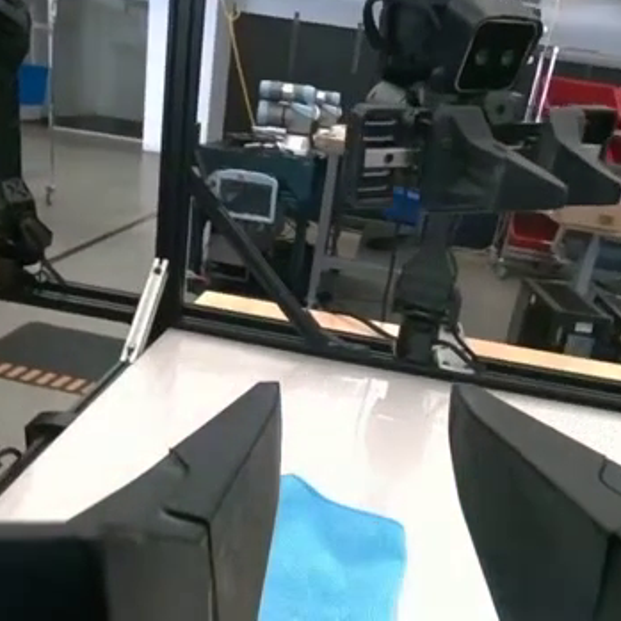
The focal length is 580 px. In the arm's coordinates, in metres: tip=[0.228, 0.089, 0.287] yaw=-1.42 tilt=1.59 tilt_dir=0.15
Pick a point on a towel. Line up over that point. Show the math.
Towel: pixel (337, 557)
Where the gripper would land: below the image
Error right in the image ≈ 0.038 m
Error up in the image ≈ 0.273 m
Image right, in the arm's axes = (cos(yaw), sin(yaw)) = (cos(-1.42), sin(-1.42)) = (0.150, -0.989)
Image up, in the arm's axes = (-sin(yaw), cos(yaw)) = (0.989, 0.150)
Move = error right × image right + error up × image up = 0.038 × (0.150, -0.989) + 0.273 × (0.989, 0.150) = (0.276, 0.003) m
Target = tip + move = (0.228, 0.089) + (0.276, 0.003) = (0.504, 0.092) m
Distance to move = √(0.276² + 0.003²) = 0.276 m
Lined up before the move (within 0.02 m)? 0.276 ≥ 0.02, so no
